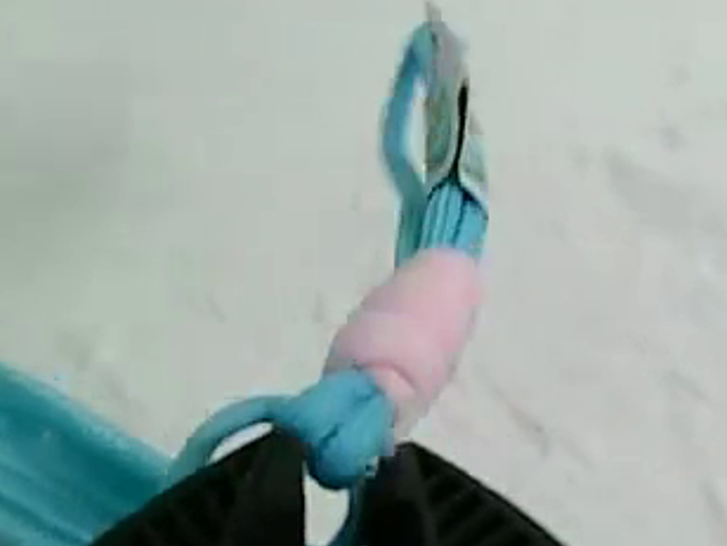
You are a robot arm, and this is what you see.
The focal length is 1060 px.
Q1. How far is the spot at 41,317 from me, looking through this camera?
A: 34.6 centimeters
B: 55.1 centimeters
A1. A

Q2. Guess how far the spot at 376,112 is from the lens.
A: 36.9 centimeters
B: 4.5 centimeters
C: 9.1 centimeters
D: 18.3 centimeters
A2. A

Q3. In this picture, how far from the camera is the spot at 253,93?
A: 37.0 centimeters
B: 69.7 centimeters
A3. A

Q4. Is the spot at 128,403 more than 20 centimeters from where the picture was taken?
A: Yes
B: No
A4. A

